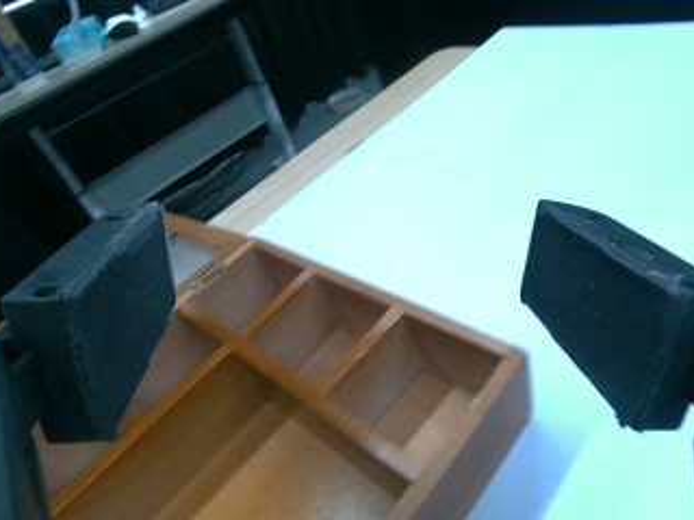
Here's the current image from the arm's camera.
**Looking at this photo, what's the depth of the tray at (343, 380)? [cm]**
21.8 cm

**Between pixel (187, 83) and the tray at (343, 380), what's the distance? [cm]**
171.0 cm

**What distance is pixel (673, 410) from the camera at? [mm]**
76 mm

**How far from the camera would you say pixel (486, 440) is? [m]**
0.192 m

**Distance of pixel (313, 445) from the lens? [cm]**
24.4 cm

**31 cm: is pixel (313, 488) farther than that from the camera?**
no

